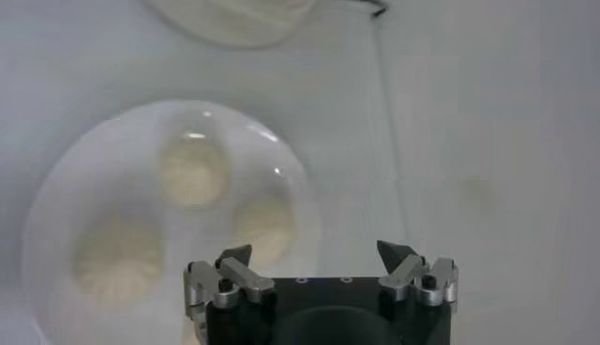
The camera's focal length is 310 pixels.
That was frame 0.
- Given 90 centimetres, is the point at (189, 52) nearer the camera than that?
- yes
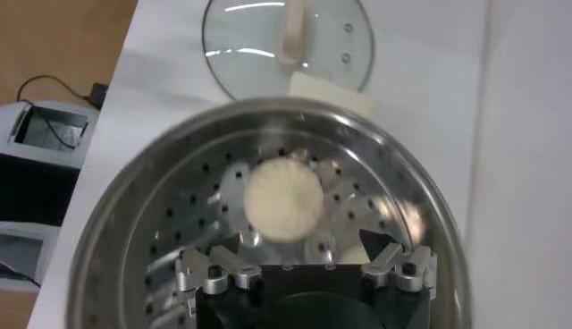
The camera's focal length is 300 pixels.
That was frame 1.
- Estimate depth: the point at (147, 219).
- approximately 27.3 centimetres
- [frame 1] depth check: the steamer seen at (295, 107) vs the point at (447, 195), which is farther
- the point at (447, 195)
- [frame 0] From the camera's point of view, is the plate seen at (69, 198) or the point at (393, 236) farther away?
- the point at (393, 236)
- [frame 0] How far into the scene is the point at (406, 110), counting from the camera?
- approximately 53.5 centimetres
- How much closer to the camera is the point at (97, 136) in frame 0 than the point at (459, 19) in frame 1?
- 21.7 centimetres
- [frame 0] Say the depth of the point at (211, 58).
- approximately 41.4 centimetres
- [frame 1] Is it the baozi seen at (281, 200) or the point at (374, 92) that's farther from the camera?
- the point at (374, 92)
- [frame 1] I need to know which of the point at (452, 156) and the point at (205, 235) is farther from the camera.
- the point at (452, 156)
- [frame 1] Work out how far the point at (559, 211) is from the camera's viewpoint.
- approximately 38.3 centimetres
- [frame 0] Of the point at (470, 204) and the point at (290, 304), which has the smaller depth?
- the point at (290, 304)
